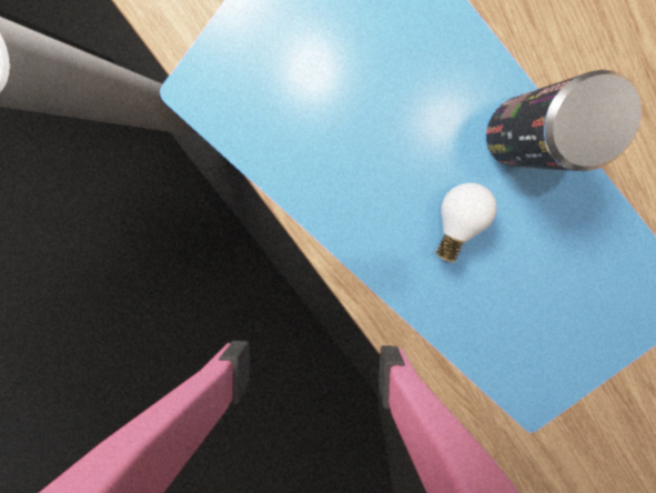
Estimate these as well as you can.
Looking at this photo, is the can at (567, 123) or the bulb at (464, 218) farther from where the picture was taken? The bulb.
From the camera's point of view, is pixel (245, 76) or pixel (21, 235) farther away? Pixel (21, 235).
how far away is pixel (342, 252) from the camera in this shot 386mm.
